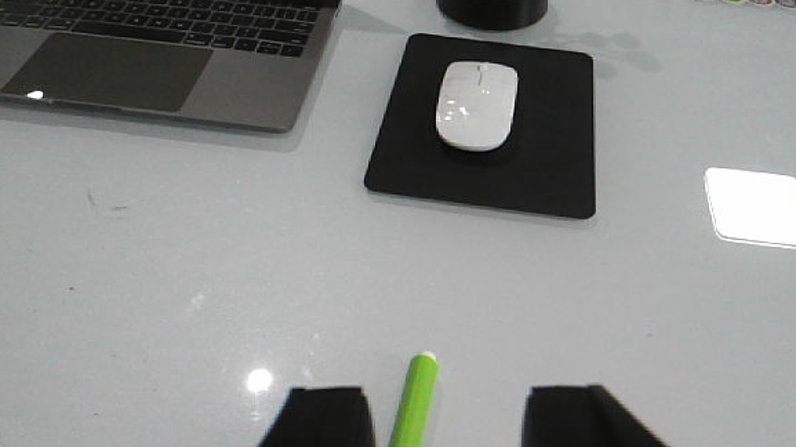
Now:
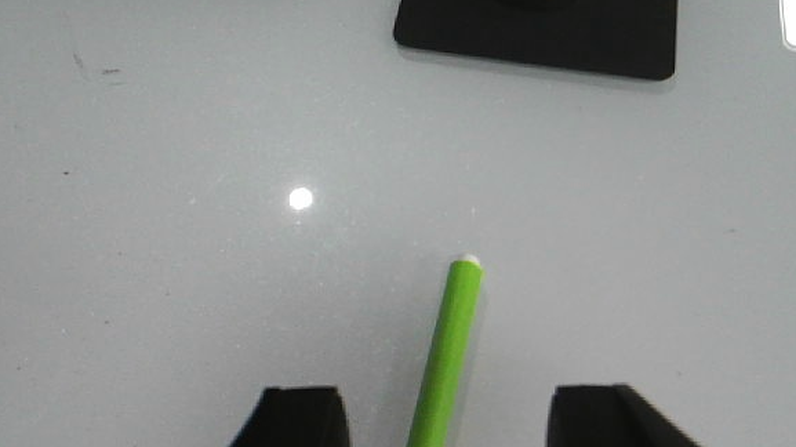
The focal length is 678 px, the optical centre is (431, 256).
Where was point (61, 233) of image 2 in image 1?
[61, 339]
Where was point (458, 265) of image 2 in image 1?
[418, 358]
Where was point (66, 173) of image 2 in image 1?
[72, 289]
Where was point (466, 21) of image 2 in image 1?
[425, 173]
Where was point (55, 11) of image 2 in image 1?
[75, 162]
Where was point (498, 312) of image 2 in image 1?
[452, 404]
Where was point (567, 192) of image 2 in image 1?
[511, 305]
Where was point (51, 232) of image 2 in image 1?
[52, 338]
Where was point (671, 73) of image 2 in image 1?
[593, 214]
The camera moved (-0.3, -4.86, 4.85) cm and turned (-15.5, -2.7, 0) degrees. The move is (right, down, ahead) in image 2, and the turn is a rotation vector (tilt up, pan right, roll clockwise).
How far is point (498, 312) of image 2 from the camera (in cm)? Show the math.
In image 1: (452, 404)
Lens distortion: small
Without the rotation = (452, 404) rotated by (15.5, 2.7, 0) degrees = (483, 218)
Shift in y = 218 - 312 = -94 px
Pixels from centre = 218 - 256 = -38 px
Depth = (focal length * move down - pixels from centre * move ahead) / shift = (678 * (-4.86) - (-38) * 4.85) / (-94) = (-3295.08 - (-184.3)) / (-94) = -3110.78 / (-94) = 33.1 cm
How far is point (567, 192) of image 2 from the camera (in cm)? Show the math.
In image 1: (511, 305)
Lens distortion: small
Without the rotation = (511, 305) rotated by (15.5, 2.7, 0) degrees = (545, 119)
Shift in y = 119 - 192 = -73 px
Pixels from centre = 119 - 256 = -137 px
Depth = (focal length * move down - pixels from centre * move ahead) / shift = (678 * (-4.86) - (-137) * 4.85) / (-73) = (-3295.08 - (-664.45)) / (-73) = -2630.63 / (-73) = 36.0 cm
